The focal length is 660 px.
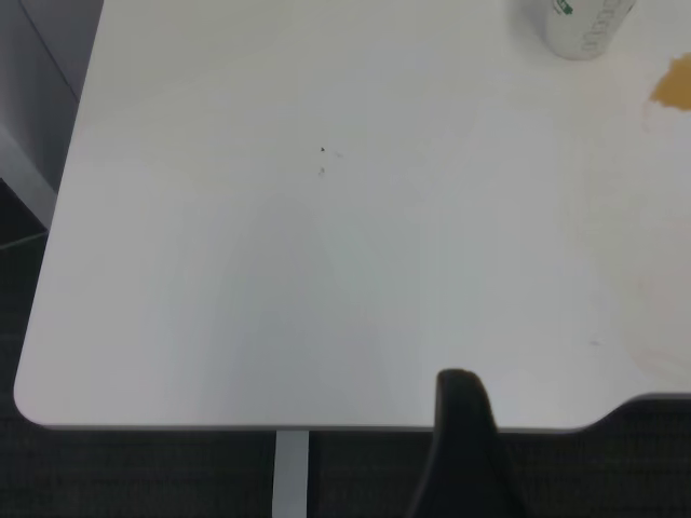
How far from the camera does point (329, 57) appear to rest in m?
0.617

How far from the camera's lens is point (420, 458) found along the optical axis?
95mm

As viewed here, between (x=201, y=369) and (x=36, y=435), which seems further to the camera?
(x=36, y=435)

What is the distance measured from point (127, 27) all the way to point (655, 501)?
1.152 meters

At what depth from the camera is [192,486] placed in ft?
4.061

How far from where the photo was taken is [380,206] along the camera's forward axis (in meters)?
0.547

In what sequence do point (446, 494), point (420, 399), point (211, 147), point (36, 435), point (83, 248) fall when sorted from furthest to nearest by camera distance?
point (36, 435)
point (211, 147)
point (83, 248)
point (420, 399)
point (446, 494)

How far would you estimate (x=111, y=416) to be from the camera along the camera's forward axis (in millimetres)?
478

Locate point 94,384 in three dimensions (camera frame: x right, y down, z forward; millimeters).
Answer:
(-189, 87, 489)

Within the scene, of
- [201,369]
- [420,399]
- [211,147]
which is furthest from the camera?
[211,147]

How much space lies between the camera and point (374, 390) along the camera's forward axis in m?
0.481

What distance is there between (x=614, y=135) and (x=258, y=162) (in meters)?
0.306

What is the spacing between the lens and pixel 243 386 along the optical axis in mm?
485

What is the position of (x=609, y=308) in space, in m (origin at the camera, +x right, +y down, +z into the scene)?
(0.194, 0.031, 0.503)

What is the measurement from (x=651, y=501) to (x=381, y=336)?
37.44 inches

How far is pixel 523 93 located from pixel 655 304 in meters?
0.219

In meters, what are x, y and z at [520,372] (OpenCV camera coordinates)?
(0.122, 0.077, 0.484)

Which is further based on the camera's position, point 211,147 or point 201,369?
point 211,147

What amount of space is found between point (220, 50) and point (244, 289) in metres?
0.249

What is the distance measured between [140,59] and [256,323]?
0.292 m

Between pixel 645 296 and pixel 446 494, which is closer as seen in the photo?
pixel 446 494

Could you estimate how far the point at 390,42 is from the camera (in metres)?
0.623

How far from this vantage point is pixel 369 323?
503 mm
